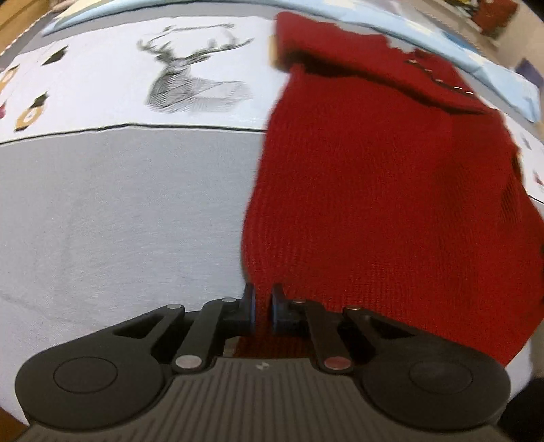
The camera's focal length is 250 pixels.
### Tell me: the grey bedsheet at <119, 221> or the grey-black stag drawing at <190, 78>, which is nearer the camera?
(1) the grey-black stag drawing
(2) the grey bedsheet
2

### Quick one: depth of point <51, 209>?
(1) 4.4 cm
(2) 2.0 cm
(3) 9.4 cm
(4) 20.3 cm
4

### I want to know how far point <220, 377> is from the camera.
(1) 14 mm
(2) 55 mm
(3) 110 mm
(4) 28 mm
2

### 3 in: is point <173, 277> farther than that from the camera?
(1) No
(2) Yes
2

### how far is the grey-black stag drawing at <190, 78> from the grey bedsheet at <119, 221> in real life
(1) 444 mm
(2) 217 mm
2

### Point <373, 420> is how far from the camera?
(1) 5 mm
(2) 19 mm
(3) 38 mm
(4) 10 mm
3

